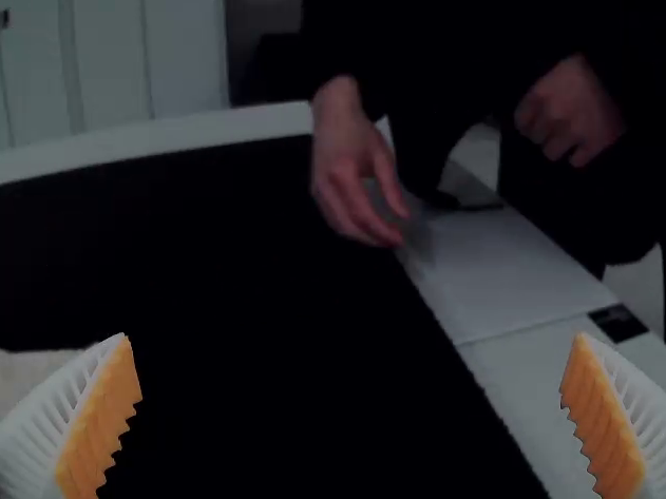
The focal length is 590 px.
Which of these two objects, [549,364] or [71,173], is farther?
[71,173]

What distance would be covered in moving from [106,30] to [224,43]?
0.767 meters

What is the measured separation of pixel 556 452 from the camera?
1.098ft

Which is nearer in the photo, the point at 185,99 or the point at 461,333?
the point at 461,333

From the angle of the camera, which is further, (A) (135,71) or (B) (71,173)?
(A) (135,71)

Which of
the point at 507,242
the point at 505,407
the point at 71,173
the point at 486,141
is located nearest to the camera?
the point at 505,407

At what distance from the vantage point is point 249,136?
94.7cm

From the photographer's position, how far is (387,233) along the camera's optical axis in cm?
52.2

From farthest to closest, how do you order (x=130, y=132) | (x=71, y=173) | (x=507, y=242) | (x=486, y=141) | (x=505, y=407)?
(x=486, y=141) > (x=130, y=132) > (x=71, y=173) > (x=507, y=242) > (x=505, y=407)

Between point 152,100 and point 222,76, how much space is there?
1.508 ft

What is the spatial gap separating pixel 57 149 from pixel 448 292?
2.581 feet

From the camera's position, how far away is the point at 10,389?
14.76 inches

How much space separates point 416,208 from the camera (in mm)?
677

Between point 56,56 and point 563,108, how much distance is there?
3.393 metres

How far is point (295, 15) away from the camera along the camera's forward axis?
3.775 metres

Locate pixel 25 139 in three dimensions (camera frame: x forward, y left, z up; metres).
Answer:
(3.217, 1.998, 0.720)

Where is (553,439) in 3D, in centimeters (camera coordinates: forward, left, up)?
(34.5, -14.7, -12.6)

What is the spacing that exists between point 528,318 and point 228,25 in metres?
3.702

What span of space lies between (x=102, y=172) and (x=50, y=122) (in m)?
2.930

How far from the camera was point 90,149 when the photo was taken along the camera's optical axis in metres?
0.940

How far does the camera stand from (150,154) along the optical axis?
845 mm

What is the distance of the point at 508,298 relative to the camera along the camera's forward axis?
0.504m

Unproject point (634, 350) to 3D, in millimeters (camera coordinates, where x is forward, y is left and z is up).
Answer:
(422, -252, -84)
